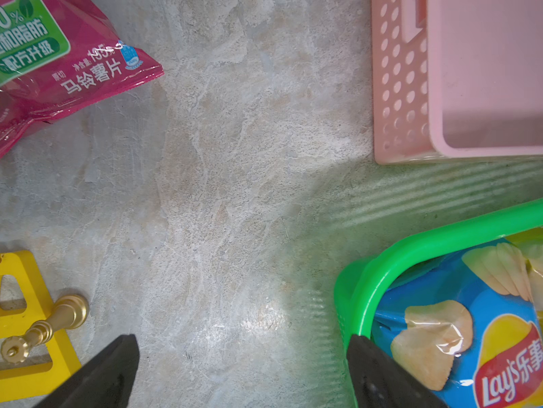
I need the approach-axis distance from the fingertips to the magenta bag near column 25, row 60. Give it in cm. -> 11.9 cm
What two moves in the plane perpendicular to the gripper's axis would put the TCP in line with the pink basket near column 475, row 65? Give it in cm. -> 24.6 cm right and 10.8 cm up
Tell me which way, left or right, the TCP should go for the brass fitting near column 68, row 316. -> left
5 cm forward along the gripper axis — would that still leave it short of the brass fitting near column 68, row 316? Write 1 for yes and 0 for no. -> 1
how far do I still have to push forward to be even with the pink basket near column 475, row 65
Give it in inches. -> 8.7 in
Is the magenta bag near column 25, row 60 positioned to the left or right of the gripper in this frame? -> left
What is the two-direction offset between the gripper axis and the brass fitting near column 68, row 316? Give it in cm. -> 15.4 cm left and 7.8 cm down
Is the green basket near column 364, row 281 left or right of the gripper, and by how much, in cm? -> 7.8 cm right
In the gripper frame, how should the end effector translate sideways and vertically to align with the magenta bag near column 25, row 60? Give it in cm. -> 14.8 cm left and 10.4 cm up
